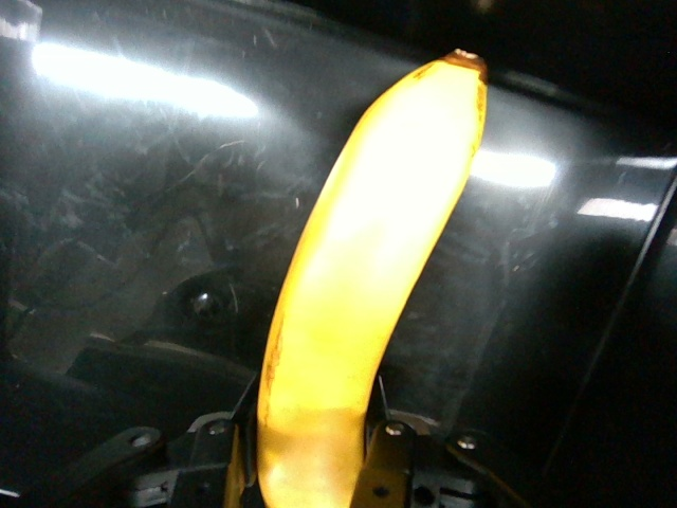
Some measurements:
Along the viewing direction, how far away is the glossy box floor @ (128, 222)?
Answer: 152 mm
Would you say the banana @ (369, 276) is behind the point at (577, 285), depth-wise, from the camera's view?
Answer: no
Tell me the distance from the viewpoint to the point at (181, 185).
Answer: 149 mm
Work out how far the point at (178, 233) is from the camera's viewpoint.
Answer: 152 mm
